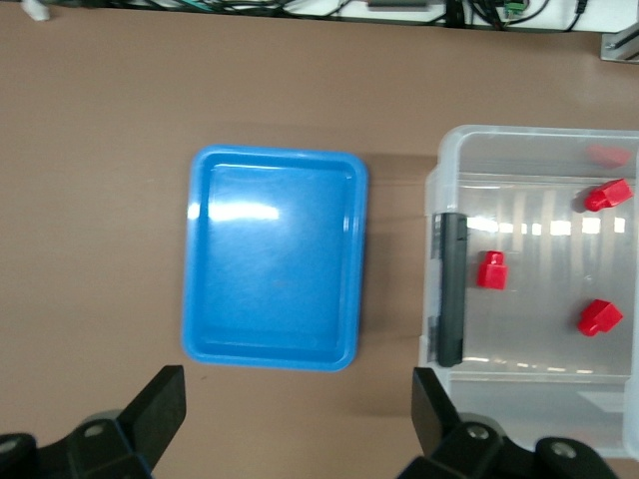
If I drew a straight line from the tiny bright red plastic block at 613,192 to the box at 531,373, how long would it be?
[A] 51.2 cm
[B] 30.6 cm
B
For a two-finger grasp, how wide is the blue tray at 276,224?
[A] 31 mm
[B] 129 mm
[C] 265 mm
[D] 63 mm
C
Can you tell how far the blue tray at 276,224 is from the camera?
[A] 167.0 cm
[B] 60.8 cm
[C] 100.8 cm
B
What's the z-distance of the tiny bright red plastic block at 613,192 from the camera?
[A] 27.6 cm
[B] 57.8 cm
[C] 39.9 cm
B
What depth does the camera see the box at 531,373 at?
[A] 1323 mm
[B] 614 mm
B
